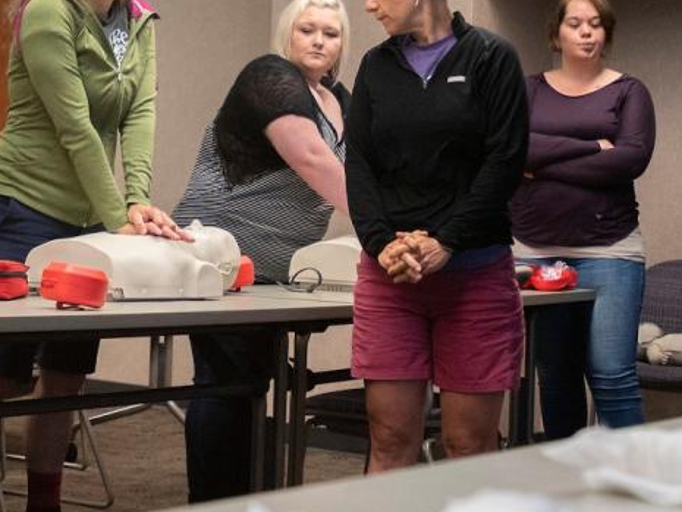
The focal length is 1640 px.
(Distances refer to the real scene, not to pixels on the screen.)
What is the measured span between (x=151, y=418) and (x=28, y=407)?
3.88 meters

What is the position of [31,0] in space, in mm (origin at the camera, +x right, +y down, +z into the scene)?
(-650, -539, 3392)

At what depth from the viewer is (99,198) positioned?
3.37 m

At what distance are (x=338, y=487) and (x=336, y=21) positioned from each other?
269cm

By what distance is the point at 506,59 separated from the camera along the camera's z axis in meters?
3.17

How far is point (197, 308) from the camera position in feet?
9.90

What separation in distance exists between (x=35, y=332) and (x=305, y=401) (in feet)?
4.18

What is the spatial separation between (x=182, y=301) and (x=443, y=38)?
722 millimetres

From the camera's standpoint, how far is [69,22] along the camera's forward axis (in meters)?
3.36

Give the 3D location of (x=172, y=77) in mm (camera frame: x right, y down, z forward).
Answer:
(-765, -815, 7424)

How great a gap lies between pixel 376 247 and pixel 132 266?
46 cm

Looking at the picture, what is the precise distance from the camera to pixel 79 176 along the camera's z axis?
11.2 ft

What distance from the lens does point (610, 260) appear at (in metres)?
4.64

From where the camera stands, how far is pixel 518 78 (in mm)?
3167

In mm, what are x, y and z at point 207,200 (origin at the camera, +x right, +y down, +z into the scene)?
(-305, -127, 3750)

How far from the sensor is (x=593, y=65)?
16.2 ft

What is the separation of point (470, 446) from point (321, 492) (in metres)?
2.18

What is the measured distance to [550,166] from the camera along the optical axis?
4.74 meters
